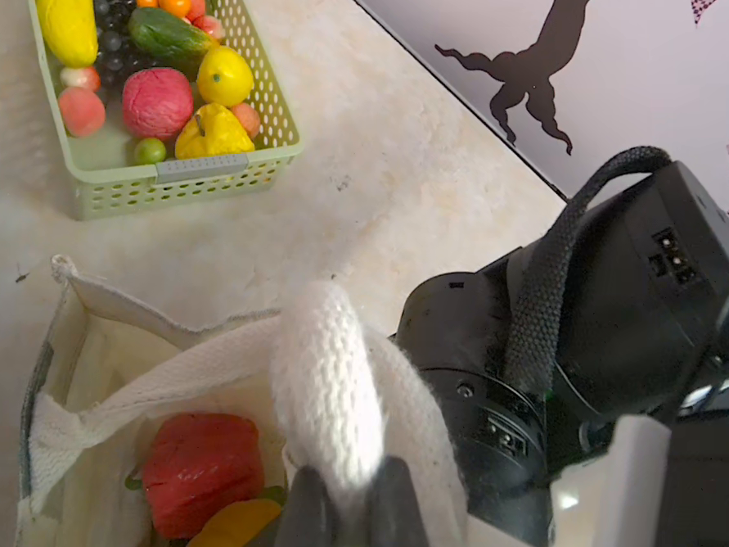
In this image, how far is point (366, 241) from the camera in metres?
0.600

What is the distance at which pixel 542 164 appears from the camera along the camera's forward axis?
84.1 centimetres

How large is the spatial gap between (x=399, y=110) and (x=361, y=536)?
2.206 feet

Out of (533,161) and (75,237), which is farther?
(533,161)

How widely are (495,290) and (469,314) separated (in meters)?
0.016

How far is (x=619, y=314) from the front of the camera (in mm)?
164

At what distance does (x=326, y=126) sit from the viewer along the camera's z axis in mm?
645

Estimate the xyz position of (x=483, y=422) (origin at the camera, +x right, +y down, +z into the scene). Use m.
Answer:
(0.035, 0.039, 0.173)

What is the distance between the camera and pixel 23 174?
1.540ft

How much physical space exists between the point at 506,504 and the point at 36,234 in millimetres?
442

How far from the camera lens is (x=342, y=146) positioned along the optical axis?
643mm

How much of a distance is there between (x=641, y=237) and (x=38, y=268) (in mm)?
451

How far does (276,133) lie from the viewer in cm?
54.3

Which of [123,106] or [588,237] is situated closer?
[588,237]

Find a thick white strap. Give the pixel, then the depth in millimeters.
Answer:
[326, 391], 91 millimeters

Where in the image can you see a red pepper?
(199,472)

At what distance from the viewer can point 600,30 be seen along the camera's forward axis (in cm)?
68.0

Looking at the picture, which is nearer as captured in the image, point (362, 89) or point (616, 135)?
point (362, 89)

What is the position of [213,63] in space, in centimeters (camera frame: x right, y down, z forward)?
(-14.0, -18.3, 48.1)
